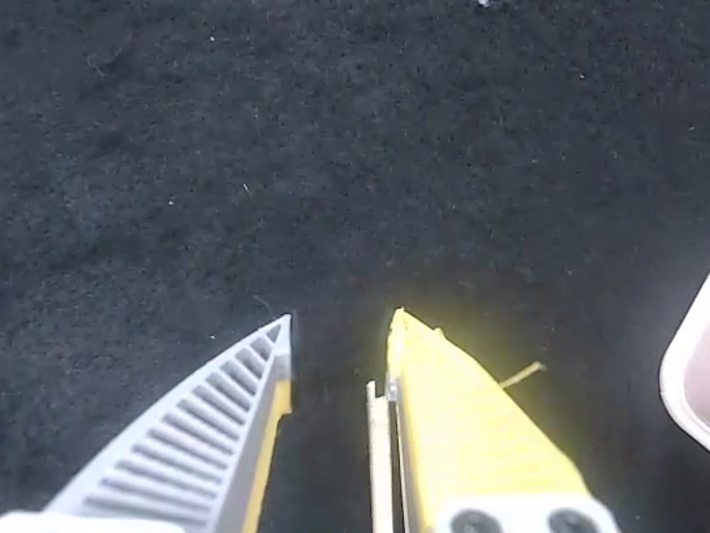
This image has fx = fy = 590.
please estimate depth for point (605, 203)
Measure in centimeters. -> About 21.4 centimeters.
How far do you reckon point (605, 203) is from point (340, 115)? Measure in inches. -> Around 4.0 inches, point to point.
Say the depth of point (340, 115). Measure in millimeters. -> Close to 198 millimeters.
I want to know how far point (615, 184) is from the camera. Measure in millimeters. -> About 216 millimeters from the camera.
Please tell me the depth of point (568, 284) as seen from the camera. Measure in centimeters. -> It's 20.6 centimeters away.
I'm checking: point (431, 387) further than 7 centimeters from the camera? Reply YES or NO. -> YES.
